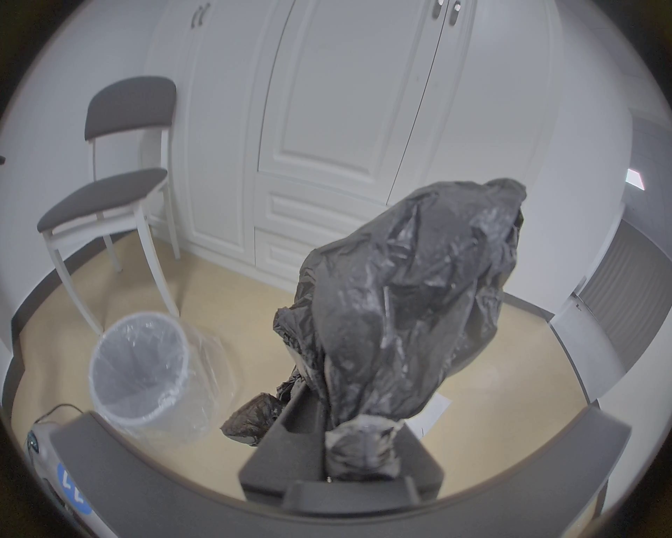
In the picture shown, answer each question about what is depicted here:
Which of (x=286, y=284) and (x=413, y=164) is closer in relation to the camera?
(x=413, y=164)

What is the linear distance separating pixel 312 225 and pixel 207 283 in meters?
0.520

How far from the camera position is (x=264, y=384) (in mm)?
440

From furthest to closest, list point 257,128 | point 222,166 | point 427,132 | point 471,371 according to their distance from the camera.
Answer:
point 471,371 > point 222,166 > point 257,128 > point 427,132

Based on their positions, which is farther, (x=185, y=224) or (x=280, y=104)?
(x=185, y=224)

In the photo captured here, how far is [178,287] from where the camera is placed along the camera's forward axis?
1.971 feet

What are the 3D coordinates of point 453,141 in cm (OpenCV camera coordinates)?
(29.5, -31.9, 34.6)

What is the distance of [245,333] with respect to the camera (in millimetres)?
549

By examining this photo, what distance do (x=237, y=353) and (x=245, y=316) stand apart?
15.0 cm

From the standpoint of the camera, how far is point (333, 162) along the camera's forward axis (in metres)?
0.444

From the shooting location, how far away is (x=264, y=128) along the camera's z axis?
41.7 centimetres

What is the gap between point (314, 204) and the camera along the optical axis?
50.9 cm

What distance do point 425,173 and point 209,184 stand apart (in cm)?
71.0

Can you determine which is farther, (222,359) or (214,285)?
(214,285)

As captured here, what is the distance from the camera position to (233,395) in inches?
15.32

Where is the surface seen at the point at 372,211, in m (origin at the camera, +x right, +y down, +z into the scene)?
(0.100, -0.161, 0.483)

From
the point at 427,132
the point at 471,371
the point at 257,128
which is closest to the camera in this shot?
the point at 427,132

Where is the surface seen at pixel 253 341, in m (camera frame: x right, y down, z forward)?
(-0.267, 0.233, 0.538)

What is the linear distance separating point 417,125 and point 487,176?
0.229 meters

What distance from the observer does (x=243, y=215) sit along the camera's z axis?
588 mm

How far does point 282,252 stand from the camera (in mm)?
640

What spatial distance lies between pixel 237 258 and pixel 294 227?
329mm

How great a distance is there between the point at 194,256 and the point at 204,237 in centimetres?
17.0
